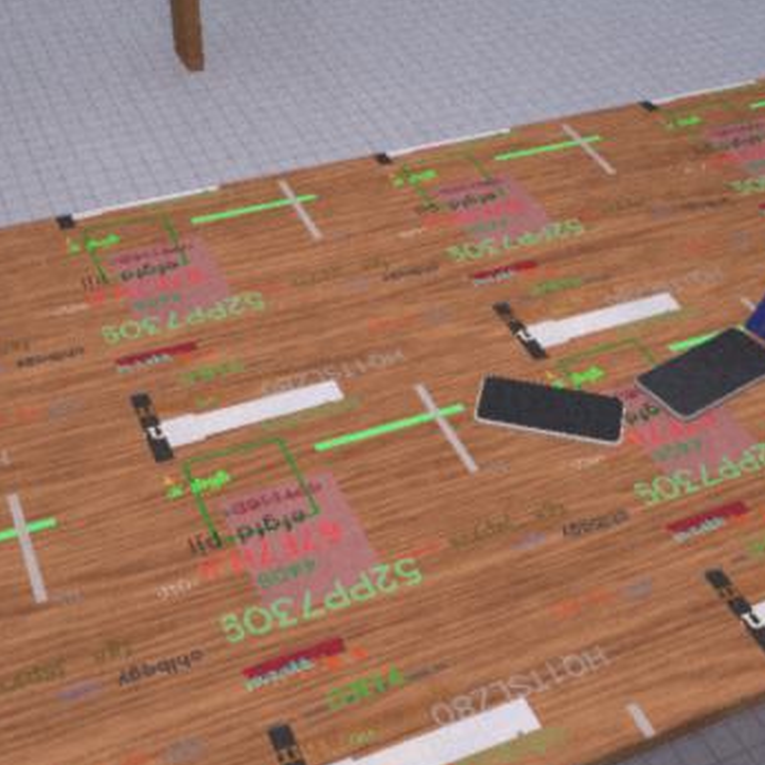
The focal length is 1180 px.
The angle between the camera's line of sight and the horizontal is 42 deg.
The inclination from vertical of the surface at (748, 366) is 89 deg.
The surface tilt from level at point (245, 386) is 0 deg.
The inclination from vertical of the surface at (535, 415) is 90 deg.
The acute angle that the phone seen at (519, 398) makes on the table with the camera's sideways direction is 13 deg.
